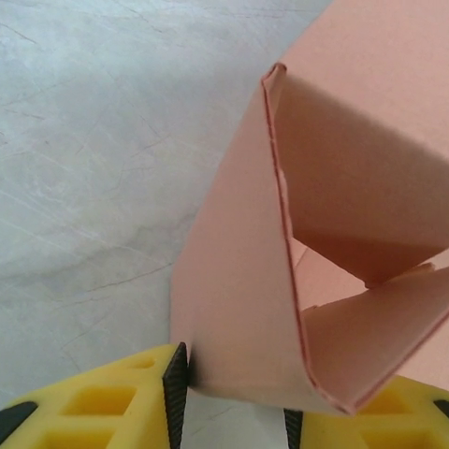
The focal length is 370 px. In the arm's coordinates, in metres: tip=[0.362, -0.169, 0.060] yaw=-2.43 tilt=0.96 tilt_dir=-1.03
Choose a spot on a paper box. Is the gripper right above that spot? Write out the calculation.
Paper box: pixel (383, 144)
Where the gripper would land: (234, 364)
Error right in the picture ~ 0.015 m
Error up in the picture ~ 0.032 m
Picture right, in the arm's axes = (cos(yaw), sin(yaw)) = (cos(-2.43), sin(-2.43)) = (-0.757, -0.653)
Picture up, in the arm's axes = (-sin(yaw), cos(yaw)) = (0.653, -0.757)
Move = error right * picture right + error up * picture up = 0.015 * (-0.757, -0.653) + 0.032 * (0.653, -0.757) = (0.010, -0.034) m
Goal = tip + move = (0.362, -0.169) + (0.010, -0.034) = (0.372, -0.203) m
Distance to move = sqrt(0.010**2 + (-0.034)**2) = 0.035 m
Lined up (within 0.02 m)? 0.035 >= 0.02, so no
